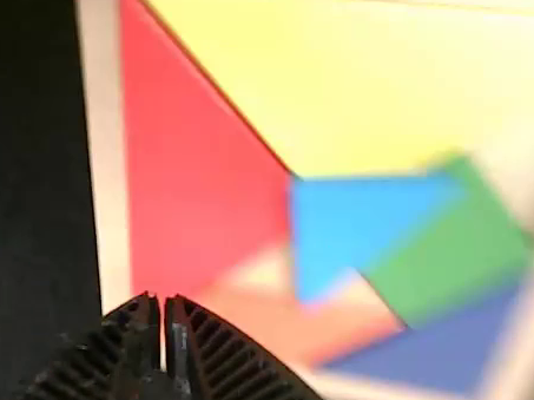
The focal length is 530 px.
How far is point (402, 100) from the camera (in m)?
0.12
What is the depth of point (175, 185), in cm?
13.4
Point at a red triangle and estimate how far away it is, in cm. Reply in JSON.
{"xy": [189, 189], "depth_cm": 13.3}
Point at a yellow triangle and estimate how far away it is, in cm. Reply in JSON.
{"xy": [354, 83], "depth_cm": 11.5}
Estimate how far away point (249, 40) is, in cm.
11.3
